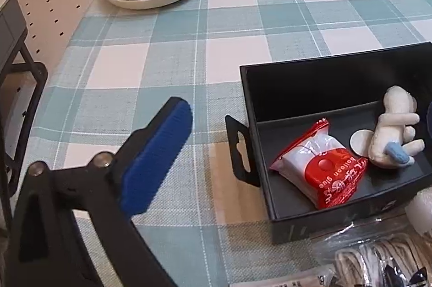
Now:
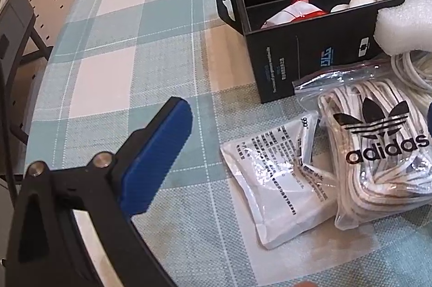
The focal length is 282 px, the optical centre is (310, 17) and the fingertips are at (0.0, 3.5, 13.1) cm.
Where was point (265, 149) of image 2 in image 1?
out of view
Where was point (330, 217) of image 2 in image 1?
out of view
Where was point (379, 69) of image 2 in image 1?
[399, 224]
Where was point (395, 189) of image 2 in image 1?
out of view
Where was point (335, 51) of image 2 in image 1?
[357, 207]
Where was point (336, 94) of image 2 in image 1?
[357, 258]
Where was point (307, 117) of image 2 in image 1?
[324, 275]
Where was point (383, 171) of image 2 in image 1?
out of view
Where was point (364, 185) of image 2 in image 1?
out of view
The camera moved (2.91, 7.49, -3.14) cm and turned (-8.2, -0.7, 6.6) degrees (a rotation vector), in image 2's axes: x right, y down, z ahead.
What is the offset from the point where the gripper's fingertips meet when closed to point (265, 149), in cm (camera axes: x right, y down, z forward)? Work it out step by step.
Match in image 1: out of view, so can't triangulate
Depth by eye ≈ 16.1 cm
Right of the camera ≈ -2.8 cm
Down from the camera ≈ 8.3 cm
From the fingertips = (right, down, depth) - fingertips = (-2.8, 8.3, 16.1) - (0.0, 3.5, 13.1) = (-2.8, 4.8, 3.0) cm
Is that point where the fingertips would close? no
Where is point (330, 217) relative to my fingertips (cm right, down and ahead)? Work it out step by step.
Match in image 1: out of view, so can't triangulate
Depth by eye ≈ 13.2 cm
Right of the camera ≈ 1.1 cm
Down from the camera ≈ 11.5 cm
From the fingertips = (right, down, depth) - fingertips = (1.1, 11.5, 13.2) - (0.0, 3.5, 13.1) = (1.1, 8.0, 0.1) cm
Is that point where the fingertips would close? no
